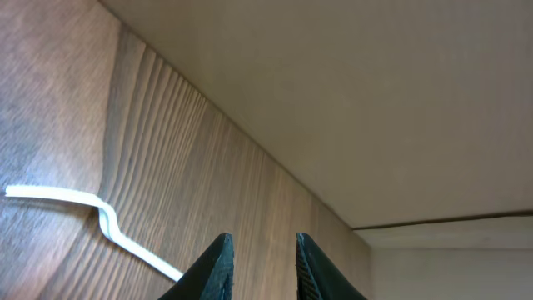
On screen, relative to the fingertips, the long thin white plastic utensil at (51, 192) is higher.
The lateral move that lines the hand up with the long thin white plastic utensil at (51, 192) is 11.9 cm left.
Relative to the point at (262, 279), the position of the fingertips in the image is higher.
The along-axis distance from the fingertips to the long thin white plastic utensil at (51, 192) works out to 5.2 cm.
